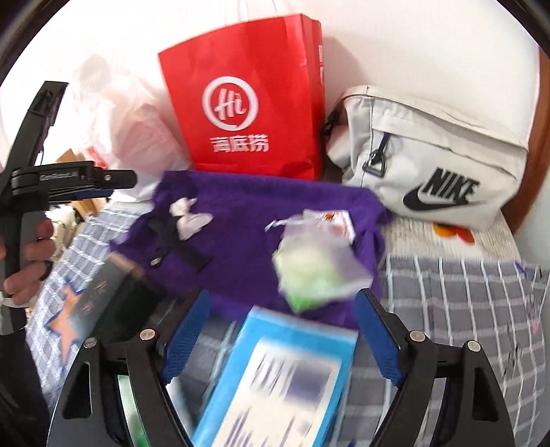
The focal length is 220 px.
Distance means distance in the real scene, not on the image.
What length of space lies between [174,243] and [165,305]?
3.80 inches

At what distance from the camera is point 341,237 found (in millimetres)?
258

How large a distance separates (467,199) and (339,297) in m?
0.239

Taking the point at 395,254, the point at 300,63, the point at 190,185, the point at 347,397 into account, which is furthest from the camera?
the point at 190,185

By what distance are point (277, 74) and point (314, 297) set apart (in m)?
0.256

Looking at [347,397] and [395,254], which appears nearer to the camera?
[347,397]

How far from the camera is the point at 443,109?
0.657ft

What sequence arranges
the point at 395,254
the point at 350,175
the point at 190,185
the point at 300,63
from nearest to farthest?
1. the point at 300,63
2. the point at 395,254
3. the point at 350,175
4. the point at 190,185

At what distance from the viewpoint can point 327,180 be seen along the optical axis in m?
0.374

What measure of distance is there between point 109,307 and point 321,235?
0.837 feet

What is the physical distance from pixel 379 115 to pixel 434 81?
0.559ft

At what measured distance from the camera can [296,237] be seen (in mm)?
240

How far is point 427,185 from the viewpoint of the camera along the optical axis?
23.6 cm

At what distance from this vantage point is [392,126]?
229 millimetres

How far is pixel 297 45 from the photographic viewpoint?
0.193 metres

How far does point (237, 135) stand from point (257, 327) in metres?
0.262

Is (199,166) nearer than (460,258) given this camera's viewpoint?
No

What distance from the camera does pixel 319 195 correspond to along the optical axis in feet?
1.019

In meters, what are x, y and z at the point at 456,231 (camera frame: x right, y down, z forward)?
(0.283, 0.009, 0.257)

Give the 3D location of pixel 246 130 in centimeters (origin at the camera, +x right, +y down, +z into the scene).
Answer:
(-4.1, -13.3, 29.5)

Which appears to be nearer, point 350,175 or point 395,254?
point 395,254

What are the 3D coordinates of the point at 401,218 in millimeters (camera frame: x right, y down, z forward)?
(190, -9, 293)

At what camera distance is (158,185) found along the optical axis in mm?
337
